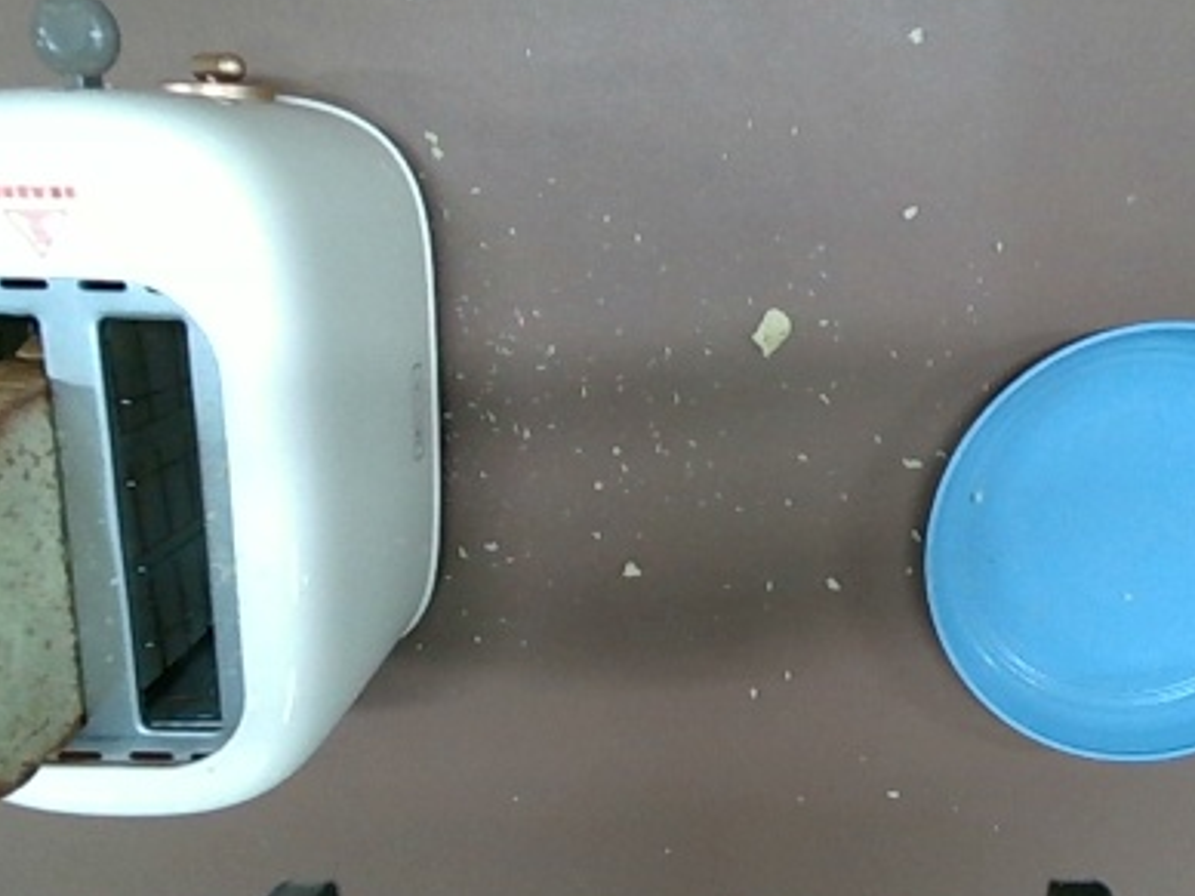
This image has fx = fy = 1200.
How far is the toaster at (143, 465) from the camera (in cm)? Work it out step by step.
Physical size ≈ 21.7 cm
Opposite edges: (131, 91), (156, 814)
Size in pixels = √((156 - 131)² + (814 - 91)²) = 723 px
Distance = focal length · physical size / size in pixels = 1200 · 21.7 / 723 = 36.0 cm
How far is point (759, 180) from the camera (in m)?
0.490
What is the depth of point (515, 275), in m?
0.495
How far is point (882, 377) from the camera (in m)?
0.513
